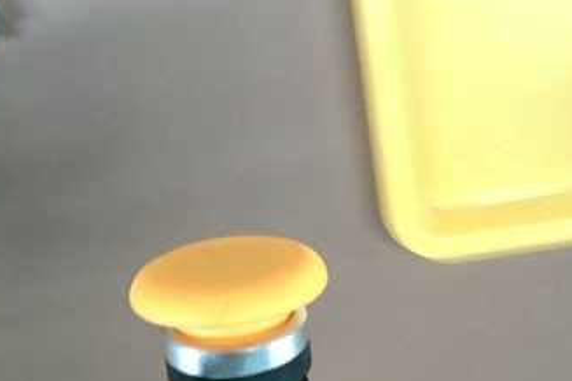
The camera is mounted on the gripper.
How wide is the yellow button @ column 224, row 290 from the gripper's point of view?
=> roughly 39 millimetres
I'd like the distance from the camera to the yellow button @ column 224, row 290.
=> roughly 131 millimetres
